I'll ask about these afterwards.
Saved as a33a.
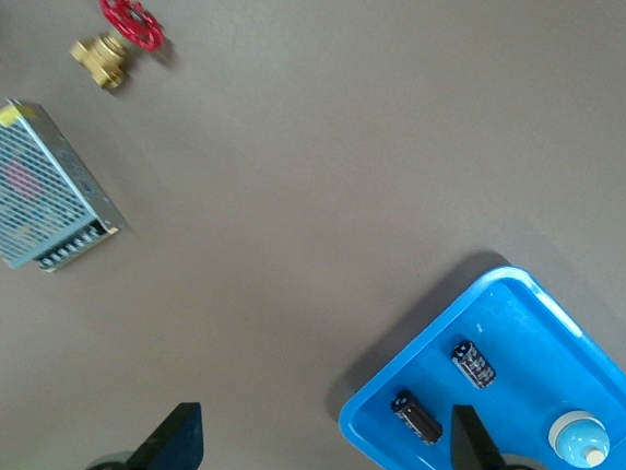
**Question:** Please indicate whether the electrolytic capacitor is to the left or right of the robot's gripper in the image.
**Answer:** right

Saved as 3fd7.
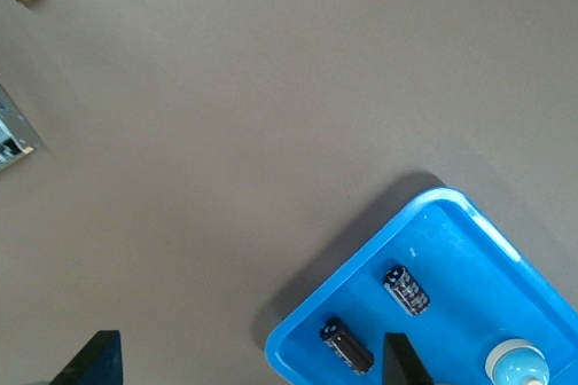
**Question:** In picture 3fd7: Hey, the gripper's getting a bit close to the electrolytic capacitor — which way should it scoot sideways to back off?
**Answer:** left

